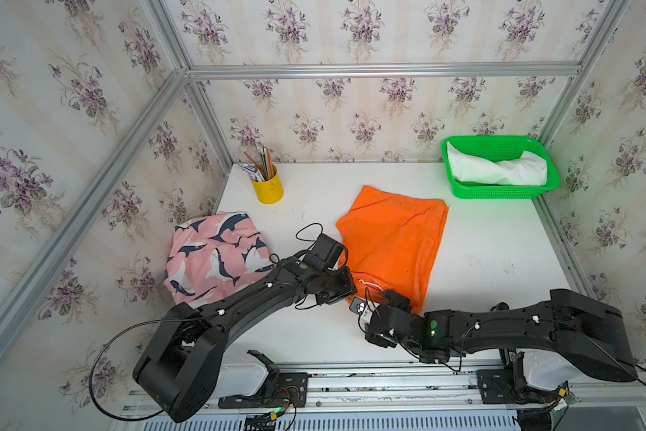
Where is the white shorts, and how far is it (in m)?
(527, 168), 1.097 m
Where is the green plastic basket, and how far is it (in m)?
(496, 150), 1.228 m
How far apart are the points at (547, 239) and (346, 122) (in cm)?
78.2
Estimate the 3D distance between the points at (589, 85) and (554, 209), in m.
0.428
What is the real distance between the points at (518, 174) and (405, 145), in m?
0.416
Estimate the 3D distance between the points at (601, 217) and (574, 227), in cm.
12.7
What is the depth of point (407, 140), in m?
1.207
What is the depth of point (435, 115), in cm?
113.0
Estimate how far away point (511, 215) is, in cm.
108.4
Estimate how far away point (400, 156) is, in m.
1.255
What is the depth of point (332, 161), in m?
1.266
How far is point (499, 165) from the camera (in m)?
1.100
